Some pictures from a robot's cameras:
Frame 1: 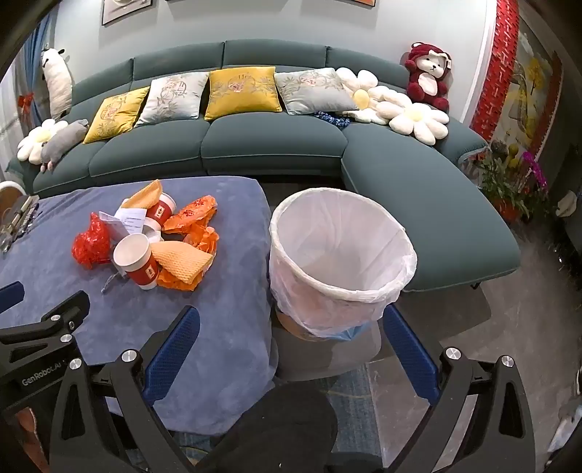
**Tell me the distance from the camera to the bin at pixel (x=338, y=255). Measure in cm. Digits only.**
51.3

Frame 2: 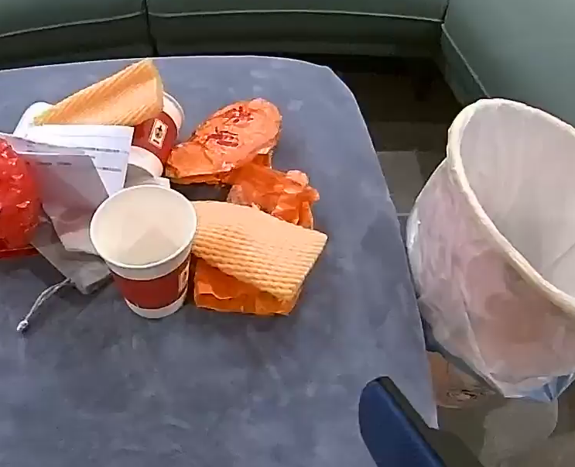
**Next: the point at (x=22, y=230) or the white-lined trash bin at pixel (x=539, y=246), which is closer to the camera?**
point at (x=22, y=230)

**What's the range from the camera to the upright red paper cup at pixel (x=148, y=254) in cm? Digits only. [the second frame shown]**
28.5

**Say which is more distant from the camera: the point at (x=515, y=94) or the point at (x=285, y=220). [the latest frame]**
point at (x=515, y=94)

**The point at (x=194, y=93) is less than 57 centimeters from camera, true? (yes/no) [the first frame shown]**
No.

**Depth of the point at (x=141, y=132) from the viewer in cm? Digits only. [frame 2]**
39.0

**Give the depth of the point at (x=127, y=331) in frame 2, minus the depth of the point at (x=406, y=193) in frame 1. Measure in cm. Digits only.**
-36.2

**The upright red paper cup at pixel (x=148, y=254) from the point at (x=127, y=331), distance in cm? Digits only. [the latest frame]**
8.5

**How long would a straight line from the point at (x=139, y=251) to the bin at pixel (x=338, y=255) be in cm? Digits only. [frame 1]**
40.9

